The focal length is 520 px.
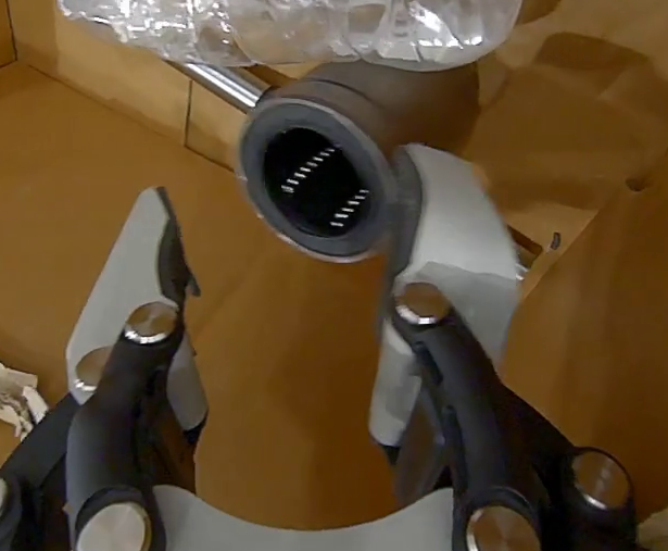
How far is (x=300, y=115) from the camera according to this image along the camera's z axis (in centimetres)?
12.9

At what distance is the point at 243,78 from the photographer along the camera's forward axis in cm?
21.1

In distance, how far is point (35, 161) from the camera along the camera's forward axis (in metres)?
0.240

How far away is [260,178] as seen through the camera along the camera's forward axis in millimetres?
148

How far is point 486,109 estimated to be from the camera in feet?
0.583

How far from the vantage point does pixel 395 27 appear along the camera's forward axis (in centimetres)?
13.0

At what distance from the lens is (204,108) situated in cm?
24.1

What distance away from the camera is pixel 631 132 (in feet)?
0.530

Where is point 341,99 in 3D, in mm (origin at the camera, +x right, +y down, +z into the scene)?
(0, -44, 129)

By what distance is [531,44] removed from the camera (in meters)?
0.156

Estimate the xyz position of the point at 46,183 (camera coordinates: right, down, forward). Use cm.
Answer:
(-13.3, -4.1, 23.4)

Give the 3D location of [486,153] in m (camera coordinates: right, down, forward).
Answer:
(0.054, -0.044, 0.189)
